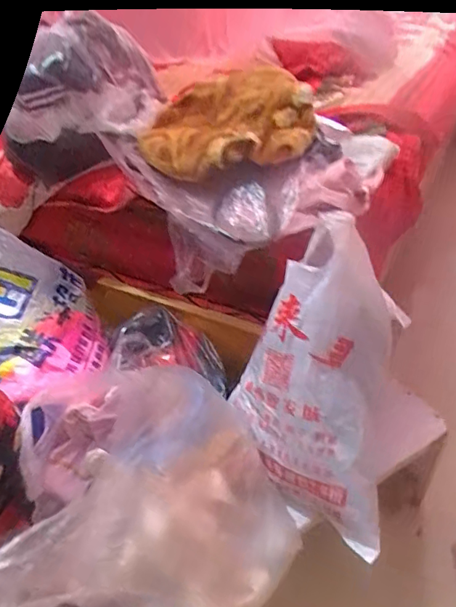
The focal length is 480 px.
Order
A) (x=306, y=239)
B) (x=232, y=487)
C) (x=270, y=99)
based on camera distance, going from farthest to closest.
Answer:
(x=270, y=99)
(x=306, y=239)
(x=232, y=487)

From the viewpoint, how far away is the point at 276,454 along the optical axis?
570 mm

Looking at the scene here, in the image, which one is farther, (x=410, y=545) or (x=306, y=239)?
(x=410, y=545)

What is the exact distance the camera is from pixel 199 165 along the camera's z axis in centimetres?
67.1

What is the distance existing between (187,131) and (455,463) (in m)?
1.518

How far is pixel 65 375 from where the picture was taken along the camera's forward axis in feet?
2.060

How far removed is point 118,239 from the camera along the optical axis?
0.809 m

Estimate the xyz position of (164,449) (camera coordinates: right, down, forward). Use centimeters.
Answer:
(-7.2, 16.5, 54.5)

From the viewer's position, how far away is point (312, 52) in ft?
4.087

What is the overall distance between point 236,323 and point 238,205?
0.215m

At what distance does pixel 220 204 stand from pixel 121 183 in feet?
0.598

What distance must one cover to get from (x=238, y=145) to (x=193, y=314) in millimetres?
296

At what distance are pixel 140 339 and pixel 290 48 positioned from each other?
3.445ft

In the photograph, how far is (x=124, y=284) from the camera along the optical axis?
85.6 cm

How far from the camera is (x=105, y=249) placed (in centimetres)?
83.9

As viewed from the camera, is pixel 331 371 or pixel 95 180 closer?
pixel 331 371

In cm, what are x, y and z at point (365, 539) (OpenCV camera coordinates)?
(14.8, 25.6, 52.2)

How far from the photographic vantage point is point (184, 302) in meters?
0.813

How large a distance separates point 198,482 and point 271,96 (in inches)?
20.70

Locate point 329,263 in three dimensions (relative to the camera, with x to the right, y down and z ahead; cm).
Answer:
(11.6, -4.6, 55.0)

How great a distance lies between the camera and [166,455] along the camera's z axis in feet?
1.770

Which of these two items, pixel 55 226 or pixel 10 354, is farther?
pixel 55 226

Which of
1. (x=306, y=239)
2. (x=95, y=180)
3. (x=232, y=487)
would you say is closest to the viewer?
(x=232, y=487)
